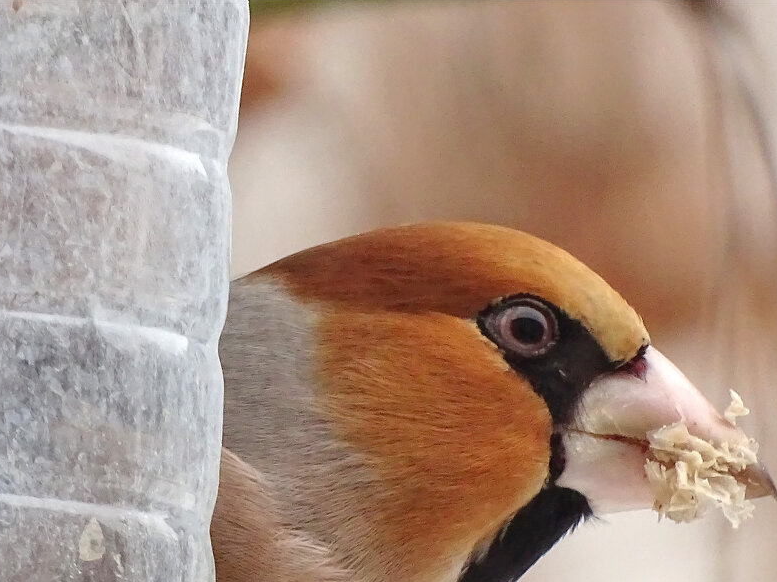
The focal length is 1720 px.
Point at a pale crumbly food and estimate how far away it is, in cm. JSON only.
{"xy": [700, 471], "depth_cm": 15.3}
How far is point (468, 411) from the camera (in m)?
0.155
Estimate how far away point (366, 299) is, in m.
0.161
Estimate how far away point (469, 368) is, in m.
0.157
